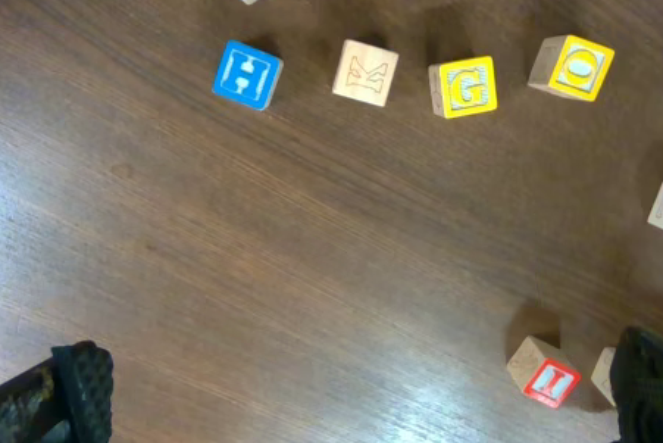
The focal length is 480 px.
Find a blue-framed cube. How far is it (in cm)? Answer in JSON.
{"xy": [250, 68], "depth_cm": 26.1}
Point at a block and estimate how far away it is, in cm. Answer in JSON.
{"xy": [574, 61], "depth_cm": 26.9}
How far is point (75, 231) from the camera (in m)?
0.310
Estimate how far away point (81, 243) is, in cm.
31.2
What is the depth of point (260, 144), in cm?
30.2
